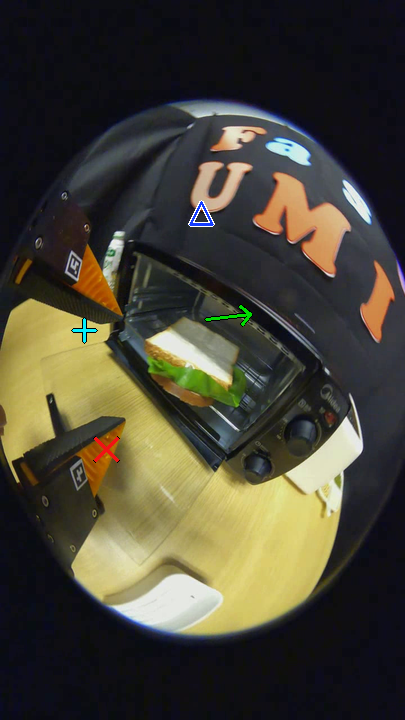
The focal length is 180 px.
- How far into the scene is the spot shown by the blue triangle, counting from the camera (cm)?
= 56
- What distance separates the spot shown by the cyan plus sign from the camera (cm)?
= 29
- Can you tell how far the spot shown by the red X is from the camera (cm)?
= 10
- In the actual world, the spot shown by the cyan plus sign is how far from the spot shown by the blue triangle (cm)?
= 68
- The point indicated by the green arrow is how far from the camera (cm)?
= 13
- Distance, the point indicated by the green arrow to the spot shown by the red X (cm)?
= 15
